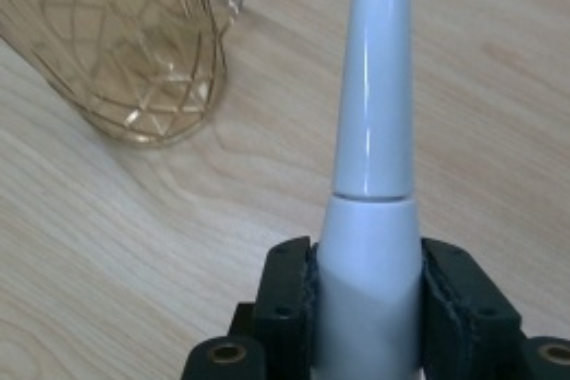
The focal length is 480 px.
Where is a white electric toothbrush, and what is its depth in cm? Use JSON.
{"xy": [370, 138], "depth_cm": 8.5}
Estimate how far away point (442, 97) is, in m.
0.209
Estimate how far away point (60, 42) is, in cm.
15.1
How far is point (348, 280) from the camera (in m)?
0.088
